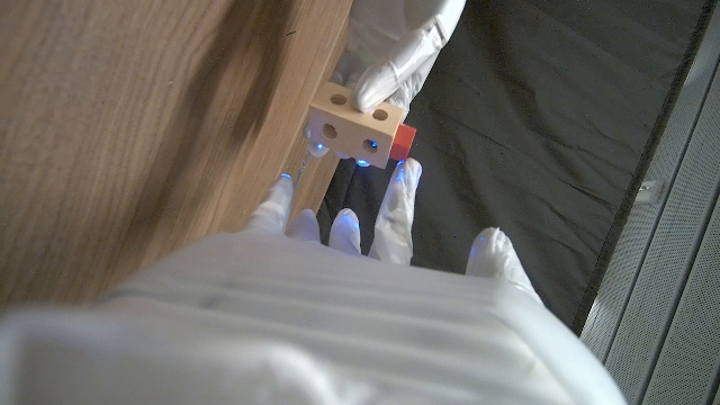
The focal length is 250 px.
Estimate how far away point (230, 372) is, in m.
0.048
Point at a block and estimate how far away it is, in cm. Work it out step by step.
Location: (356, 133)
Edges: (309, 108), (394, 139)
Size in pixels = √((394 - 309)² + (139 - 108)²) = 90 px
Physical size ≈ 5.9 cm
Distance from the camera = focal length × physical size / size in pixels = 250 × 5.9 / 90 = 16.4 cm
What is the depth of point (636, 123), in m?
0.735
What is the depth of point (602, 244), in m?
0.727
